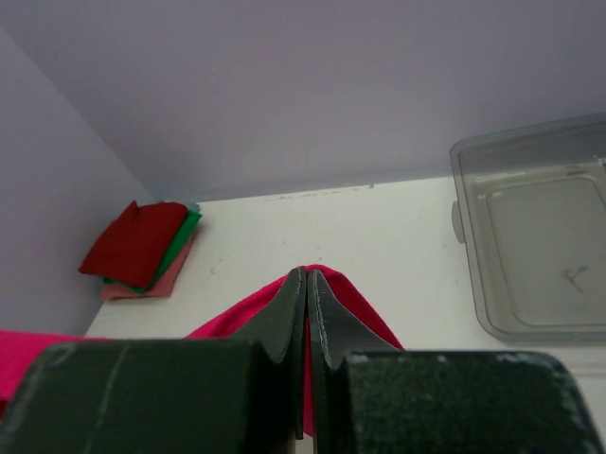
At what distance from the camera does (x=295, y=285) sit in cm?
12.1

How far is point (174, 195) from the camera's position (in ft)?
3.665

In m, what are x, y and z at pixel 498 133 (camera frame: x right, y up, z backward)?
(0.365, 0.193, -0.717)

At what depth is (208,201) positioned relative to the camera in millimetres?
1051

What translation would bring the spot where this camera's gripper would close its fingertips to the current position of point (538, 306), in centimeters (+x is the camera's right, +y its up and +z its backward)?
(35.5, -9.7, -42.4)

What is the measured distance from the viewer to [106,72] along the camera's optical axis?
0.813 m

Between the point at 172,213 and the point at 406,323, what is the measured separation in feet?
1.969

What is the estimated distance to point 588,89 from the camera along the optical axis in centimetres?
63.1

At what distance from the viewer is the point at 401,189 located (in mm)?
829

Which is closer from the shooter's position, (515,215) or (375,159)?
(515,215)

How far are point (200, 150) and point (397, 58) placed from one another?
0.530 m

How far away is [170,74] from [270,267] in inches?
18.17

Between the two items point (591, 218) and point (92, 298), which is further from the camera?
point (92, 298)

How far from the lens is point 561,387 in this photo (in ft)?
0.104

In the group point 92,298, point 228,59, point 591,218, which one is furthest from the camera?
point 92,298

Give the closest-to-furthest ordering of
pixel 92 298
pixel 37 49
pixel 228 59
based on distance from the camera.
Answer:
pixel 228 59
pixel 37 49
pixel 92 298

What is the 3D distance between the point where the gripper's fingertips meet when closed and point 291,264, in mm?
656

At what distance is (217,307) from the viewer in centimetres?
79.5

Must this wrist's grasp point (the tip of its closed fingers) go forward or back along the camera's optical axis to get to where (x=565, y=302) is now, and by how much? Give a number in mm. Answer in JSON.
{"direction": "forward", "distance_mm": 414}

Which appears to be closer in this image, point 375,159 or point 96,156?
point 375,159

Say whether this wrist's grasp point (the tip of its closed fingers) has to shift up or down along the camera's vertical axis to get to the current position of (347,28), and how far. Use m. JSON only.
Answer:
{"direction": "up", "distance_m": 0.369}

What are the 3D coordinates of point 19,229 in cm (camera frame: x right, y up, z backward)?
(-63.1, 0.8, -79.6)

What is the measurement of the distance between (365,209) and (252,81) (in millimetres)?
359

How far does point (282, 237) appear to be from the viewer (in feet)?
2.822

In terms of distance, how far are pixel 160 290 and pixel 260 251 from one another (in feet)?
0.821

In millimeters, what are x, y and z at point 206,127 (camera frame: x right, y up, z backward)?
(-245, 250, -877)

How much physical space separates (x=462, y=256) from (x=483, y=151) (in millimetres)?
221
